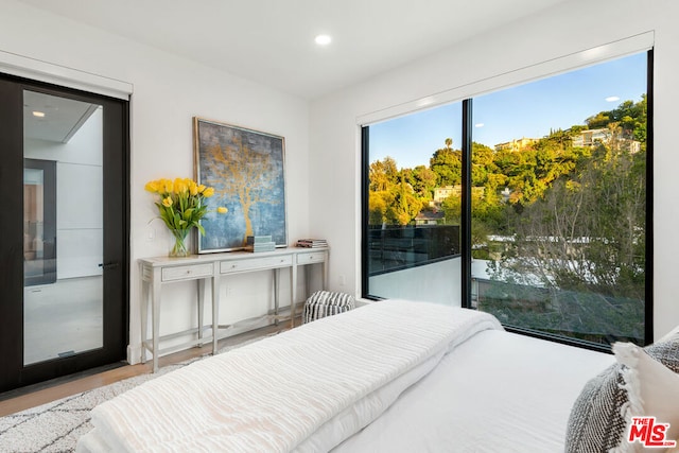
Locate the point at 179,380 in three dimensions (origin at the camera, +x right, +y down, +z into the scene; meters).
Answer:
(-0.54, 0.52, 1.12)

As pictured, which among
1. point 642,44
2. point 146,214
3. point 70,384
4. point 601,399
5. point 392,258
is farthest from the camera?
point 392,258

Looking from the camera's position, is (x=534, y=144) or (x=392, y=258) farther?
(x=392, y=258)

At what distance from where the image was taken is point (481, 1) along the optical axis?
2297 millimetres

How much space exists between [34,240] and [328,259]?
2618mm

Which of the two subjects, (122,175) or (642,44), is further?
(122,175)

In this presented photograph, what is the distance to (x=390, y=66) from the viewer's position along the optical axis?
328 cm

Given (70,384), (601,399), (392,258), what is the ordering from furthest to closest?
(392,258)
(70,384)
(601,399)

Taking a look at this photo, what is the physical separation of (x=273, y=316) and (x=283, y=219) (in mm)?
1106

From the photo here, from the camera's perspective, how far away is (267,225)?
3.75 m

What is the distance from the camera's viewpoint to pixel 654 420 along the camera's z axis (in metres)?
0.63

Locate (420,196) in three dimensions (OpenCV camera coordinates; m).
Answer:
(0.81, -0.30, 3.34)

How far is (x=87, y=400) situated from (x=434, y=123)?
349 cm

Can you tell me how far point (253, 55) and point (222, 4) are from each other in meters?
0.76

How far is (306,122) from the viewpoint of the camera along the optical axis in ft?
13.8

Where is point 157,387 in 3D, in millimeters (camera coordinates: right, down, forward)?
(-587, 521, 1077)

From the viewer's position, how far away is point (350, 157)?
3746mm

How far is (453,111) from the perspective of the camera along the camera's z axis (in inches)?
120

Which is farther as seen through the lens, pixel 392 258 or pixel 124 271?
pixel 392 258

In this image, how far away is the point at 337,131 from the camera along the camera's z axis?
3881 millimetres

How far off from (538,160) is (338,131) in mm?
2106

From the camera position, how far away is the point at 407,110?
3.23 metres

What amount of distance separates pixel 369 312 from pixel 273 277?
221 cm
